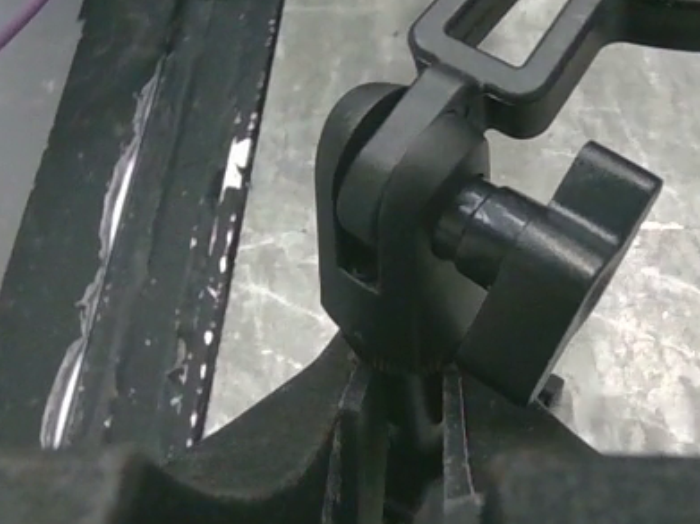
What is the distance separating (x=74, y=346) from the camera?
0.391 metres

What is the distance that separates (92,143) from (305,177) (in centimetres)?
12.4

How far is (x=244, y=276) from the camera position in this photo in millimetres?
389

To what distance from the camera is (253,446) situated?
0.082 meters

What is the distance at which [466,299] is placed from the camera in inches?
3.99

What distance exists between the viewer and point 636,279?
1.113ft

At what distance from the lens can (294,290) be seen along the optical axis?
14.94 inches

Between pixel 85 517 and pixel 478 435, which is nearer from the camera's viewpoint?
pixel 85 517

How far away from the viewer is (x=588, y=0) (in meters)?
0.093

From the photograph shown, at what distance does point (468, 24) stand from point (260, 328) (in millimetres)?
292

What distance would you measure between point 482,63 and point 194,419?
301mm

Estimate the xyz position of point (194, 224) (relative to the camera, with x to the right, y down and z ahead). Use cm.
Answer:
(-7.8, -2.0, 40.7)

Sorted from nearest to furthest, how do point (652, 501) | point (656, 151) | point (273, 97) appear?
point (652, 501)
point (656, 151)
point (273, 97)

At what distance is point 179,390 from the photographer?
37.2 cm

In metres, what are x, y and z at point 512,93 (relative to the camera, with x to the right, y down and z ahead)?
(0.020, -0.020, 0.091)

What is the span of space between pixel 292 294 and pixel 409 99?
0.293 m

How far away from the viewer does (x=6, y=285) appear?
16.36 inches

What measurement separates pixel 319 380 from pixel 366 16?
36.9cm

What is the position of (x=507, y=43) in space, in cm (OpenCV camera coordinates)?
(8.5, -11.8, 40.9)

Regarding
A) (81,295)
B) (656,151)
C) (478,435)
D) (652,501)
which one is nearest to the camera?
(652,501)

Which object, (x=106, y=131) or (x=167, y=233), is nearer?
(x=167, y=233)

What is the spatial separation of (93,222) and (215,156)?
2.76 inches

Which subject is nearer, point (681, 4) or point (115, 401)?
point (681, 4)
